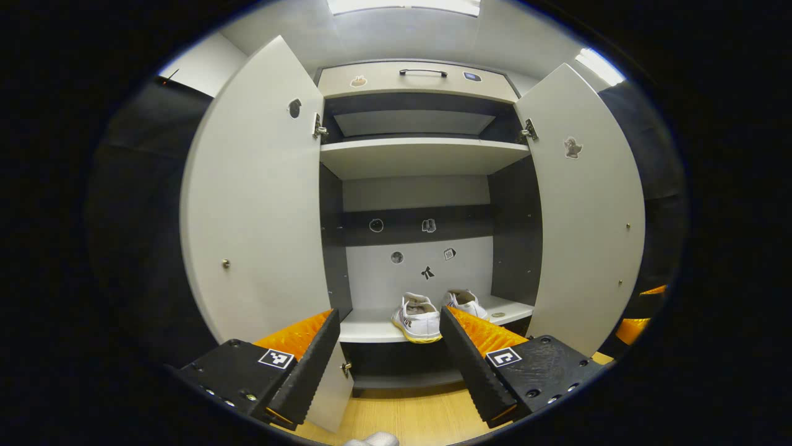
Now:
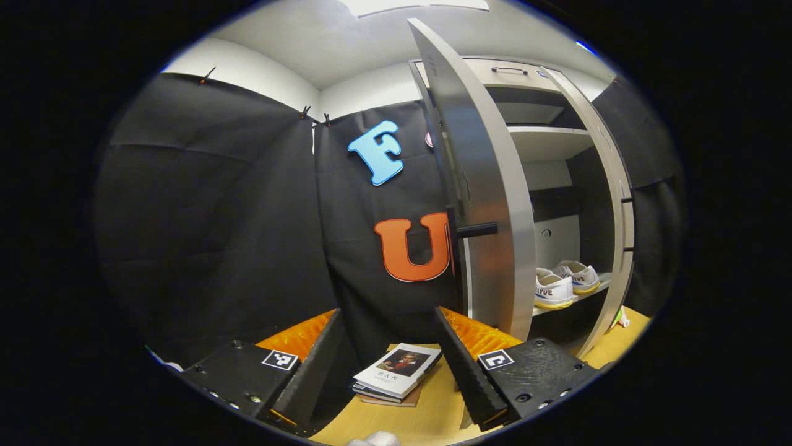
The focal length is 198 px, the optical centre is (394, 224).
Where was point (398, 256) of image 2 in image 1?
hidden
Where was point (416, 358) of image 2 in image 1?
hidden
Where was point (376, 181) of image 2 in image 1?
hidden
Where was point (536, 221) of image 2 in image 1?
[437, 240]
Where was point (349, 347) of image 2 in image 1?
hidden
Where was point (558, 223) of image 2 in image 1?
[466, 244]
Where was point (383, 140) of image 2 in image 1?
hidden
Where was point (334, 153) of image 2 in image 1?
hidden
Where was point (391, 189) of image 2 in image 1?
hidden
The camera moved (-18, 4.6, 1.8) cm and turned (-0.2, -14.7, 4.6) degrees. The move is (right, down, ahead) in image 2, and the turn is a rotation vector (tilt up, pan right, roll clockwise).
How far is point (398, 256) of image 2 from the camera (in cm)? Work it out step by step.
In image 1: hidden, so can't triangulate
Depth by eye ≈ 86.3 cm
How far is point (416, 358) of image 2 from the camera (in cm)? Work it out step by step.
In image 1: hidden, so can't triangulate
Depth by eye ≈ 51.2 cm
